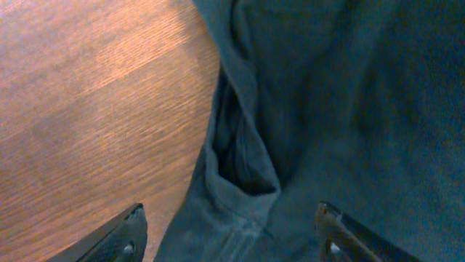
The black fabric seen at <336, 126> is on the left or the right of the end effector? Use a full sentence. Aligning the TCP with the black fabric seen at <336, 126> requires a shift to the right.
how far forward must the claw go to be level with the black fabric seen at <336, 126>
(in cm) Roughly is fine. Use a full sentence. The approach depth from the fingertips to the black fabric seen at <336, 126> is about 7 cm.
